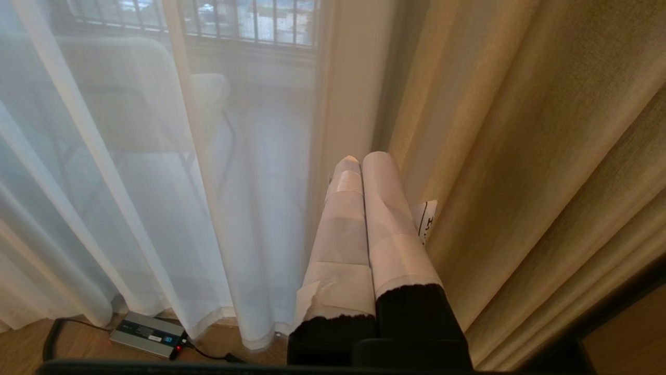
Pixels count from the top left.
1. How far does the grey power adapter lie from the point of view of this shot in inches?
Close to 40.7 inches.
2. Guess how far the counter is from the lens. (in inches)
I can't find the counter in this picture.
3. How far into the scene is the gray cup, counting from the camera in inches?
I can't tell, because I don't see any gray cup.
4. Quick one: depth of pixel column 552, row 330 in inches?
Close to 24.3 inches.
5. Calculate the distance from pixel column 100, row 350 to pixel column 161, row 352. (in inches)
Best guess: 7.4 inches.
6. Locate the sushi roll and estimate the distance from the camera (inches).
I can't spot any sushi roll.
